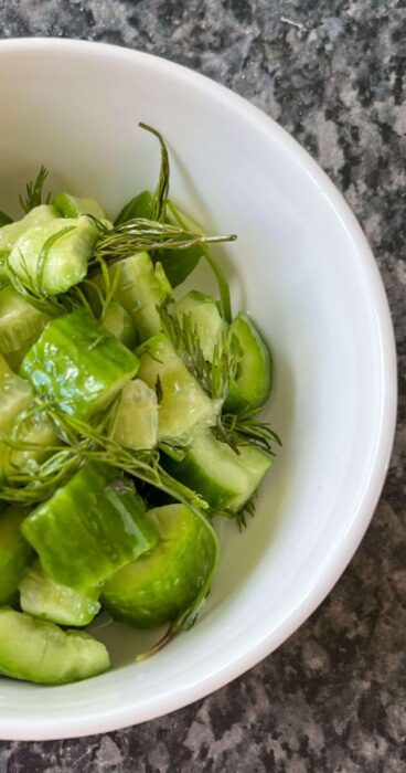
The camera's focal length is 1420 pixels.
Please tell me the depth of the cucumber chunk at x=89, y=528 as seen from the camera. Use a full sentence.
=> The camera is separated from the cucumber chunk at x=89, y=528 by 307 millimeters.
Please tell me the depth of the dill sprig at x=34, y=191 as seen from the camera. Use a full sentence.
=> The camera is separated from the dill sprig at x=34, y=191 by 350 millimeters.
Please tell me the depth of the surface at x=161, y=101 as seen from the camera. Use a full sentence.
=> The camera is separated from the surface at x=161, y=101 by 327 millimeters.
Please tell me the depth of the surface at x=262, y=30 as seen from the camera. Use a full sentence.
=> The camera is separated from the surface at x=262, y=30 by 376 millimeters.
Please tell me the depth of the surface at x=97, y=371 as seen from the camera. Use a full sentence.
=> The camera is separated from the surface at x=97, y=371 by 306 millimeters.
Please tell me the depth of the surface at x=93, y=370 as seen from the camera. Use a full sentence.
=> The camera is separated from the surface at x=93, y=370 by 306 millimeters.
